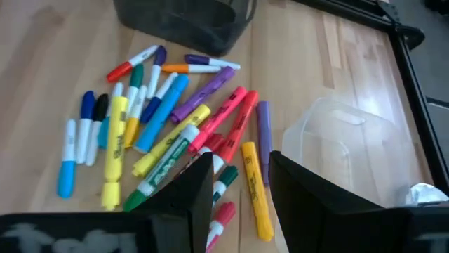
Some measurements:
(1) If the robot finishes with the teal marker at (147, 186) and moves on to the purple marker at (225, 74), is its sideways motion in the image to the right or left?
Solution: right
(2) After turning the printed photo 360 degrees, which side of the purple marker at (225, 74) is the teal marker at (147, 186) on, left or right?
Solution: left
(3) As the camera sees it, are both 'the gripper isn't left of the yellow highlighter at (117, 123)' and 'the yellow highlighter at (117, 123) isn't right of the gripper' true?
Solution: yes
(4) If the yellow marker at (144, 164) were shoved to the left across the picture, would it head toward the edge or the middle?
Solution: the edge
